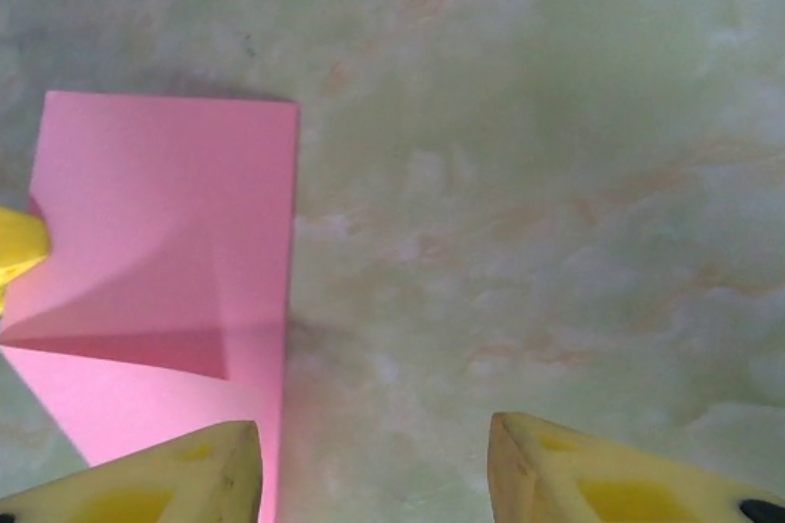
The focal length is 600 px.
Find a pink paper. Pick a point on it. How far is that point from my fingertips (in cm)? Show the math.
Where the fingertips would meet: pixel (374, 446), depth: about 9.3 cm
Pink paper: pixel (142, 334), depth: about 20.5 cm
Forward = object depth - fingertip depth = 20.5 - 9.3 = 11.2 cm
Right of the fingertips: about -7.8 cm
Down from the fingertips: about 0.5 cm
Distance = sqrt(forward^2 + right^2 + down^2) = sqrt(11.2^2 + (-7.8)^2 + 0.5^2) = 13.7 cm
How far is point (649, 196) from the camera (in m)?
0.16
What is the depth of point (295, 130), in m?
0.23
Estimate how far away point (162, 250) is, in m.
0.21
